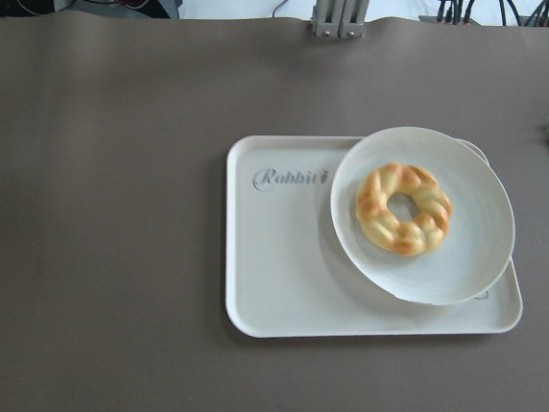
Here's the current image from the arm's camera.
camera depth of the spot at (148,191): 50.4cm.
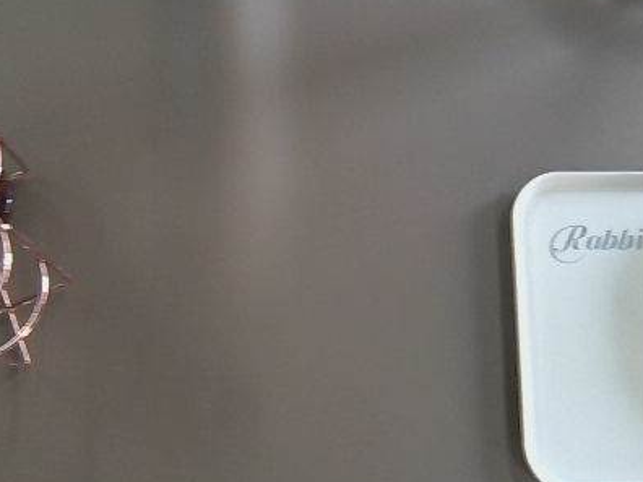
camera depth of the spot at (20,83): 55.3cm.
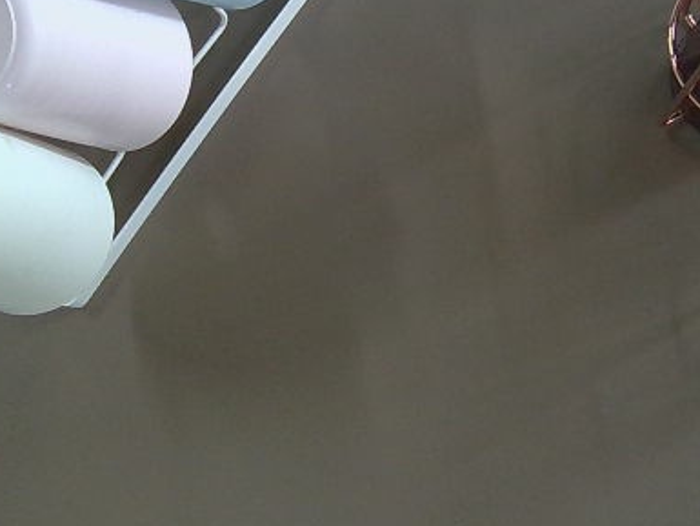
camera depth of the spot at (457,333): 42.0cm.
